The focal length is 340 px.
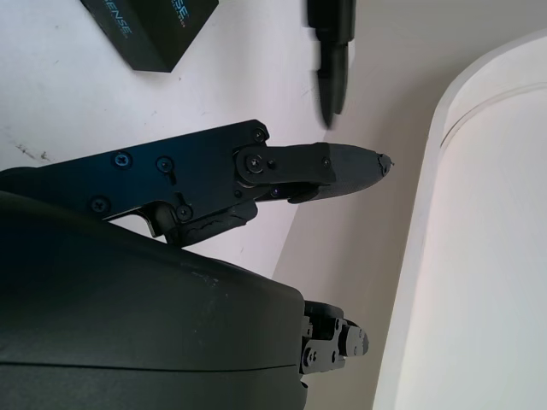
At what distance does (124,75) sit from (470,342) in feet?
2.391

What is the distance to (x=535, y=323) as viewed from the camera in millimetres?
638

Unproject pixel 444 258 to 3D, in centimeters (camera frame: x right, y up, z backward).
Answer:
(36.3, -11.6, -74.2)

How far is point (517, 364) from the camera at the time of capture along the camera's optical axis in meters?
0.614

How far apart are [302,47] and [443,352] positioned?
2.138ft

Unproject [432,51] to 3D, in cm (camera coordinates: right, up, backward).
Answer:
(44.1, 44.6, -96.3)

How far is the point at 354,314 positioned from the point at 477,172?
1.532 feet

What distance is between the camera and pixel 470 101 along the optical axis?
89.8 centimetres

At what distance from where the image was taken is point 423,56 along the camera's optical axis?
3.172ft

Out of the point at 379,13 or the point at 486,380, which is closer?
the point at 486,380

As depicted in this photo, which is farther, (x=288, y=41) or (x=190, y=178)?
(x=288, y=41)

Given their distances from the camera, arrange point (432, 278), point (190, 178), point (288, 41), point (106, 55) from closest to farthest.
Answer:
point (190, 178) → point (106, 55) → point (288, 41) → point (432, 278)

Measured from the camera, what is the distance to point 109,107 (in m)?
0.273

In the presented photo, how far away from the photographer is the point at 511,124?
2.845 feet

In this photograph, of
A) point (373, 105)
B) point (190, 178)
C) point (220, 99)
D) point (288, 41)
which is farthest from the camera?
point (373, 105)

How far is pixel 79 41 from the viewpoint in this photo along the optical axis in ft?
0.776

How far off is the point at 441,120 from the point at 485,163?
0.583 ft

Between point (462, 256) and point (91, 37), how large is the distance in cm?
76.5

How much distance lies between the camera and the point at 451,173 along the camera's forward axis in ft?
2.756

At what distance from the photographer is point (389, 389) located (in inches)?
20.94

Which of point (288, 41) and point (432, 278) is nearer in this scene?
point (288, 41)

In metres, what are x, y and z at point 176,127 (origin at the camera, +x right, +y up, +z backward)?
(-0.110, 0.083, -0.355)

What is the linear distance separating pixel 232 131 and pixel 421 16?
3.813 feet
